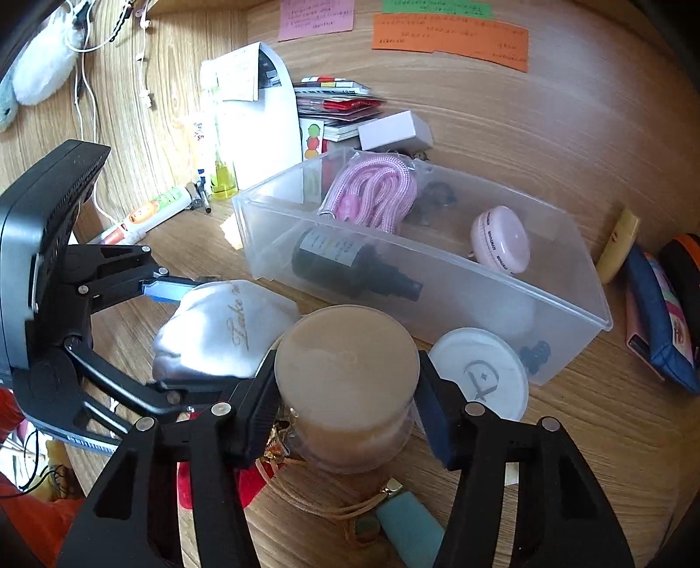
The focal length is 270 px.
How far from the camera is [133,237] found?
0.278 meters

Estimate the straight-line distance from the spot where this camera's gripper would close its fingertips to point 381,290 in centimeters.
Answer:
5.8

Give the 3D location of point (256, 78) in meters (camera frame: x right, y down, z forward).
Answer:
(-0.090, -0.213, 0.198)

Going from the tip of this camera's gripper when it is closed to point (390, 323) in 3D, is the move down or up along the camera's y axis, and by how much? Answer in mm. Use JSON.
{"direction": "up", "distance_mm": 24}

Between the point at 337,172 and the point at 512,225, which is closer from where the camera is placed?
the point at 512,225

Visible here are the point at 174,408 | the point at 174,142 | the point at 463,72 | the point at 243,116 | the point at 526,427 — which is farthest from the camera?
the point at 174,142

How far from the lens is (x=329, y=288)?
0.195 m

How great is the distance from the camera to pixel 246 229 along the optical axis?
19.2 cm

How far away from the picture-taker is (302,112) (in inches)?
10.28

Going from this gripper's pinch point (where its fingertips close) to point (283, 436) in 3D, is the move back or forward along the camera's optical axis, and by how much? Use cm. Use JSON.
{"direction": "back", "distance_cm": 2.2}

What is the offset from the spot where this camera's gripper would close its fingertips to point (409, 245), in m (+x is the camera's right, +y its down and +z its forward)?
(0.031, -0.060, 0.006)

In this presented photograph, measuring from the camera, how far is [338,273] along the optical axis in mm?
178

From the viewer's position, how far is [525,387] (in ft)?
0.389

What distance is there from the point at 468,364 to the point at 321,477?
0.097 m

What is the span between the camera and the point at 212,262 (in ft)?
0.812

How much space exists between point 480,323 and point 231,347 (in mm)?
139

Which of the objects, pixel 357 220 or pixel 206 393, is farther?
pixel 357 220

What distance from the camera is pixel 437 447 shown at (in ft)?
0.230

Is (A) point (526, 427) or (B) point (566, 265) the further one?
(B) point (566, 265)

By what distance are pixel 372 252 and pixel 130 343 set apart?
0.676 ft

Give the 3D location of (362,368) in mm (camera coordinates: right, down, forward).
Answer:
(6, 27, 92)

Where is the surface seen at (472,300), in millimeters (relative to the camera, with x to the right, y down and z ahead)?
(68, 5, 135)

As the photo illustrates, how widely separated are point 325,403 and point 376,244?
0.090 meters

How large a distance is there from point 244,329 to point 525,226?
0.264 m

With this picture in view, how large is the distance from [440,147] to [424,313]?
267mm

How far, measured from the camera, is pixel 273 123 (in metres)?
0.281

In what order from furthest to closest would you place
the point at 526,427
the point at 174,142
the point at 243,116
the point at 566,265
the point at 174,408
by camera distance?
the point at 174,142
the point at 243,116
the point at 566,265
the point at 174,408
the point at 526,427
